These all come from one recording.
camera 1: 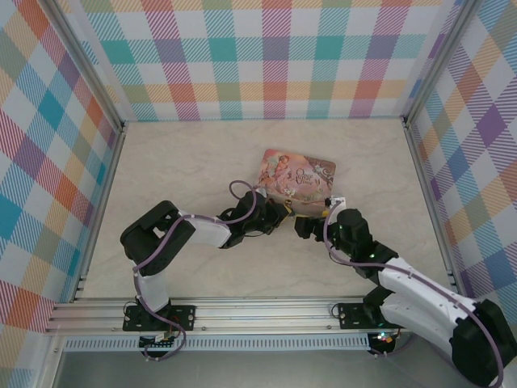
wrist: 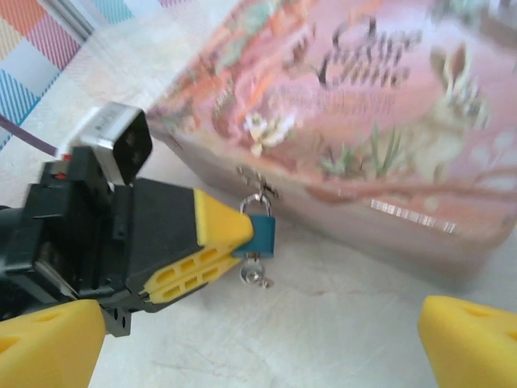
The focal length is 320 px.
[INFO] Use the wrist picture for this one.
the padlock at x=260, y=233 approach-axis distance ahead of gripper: 9 centimeters.
